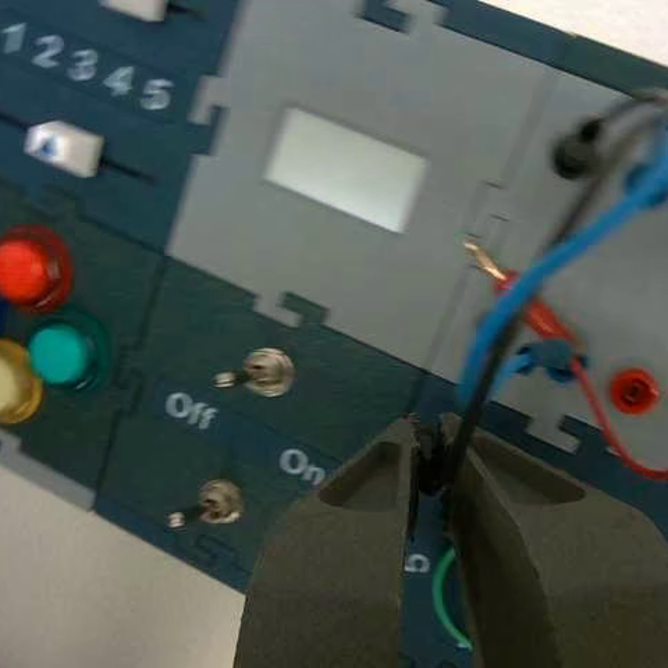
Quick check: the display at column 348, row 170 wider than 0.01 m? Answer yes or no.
yes

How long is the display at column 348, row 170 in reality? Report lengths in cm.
5.1

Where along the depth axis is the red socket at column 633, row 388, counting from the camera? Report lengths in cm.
18.0

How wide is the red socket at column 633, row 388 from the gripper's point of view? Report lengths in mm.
14

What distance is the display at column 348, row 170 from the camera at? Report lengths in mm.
190

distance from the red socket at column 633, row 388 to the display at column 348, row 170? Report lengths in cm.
11.2

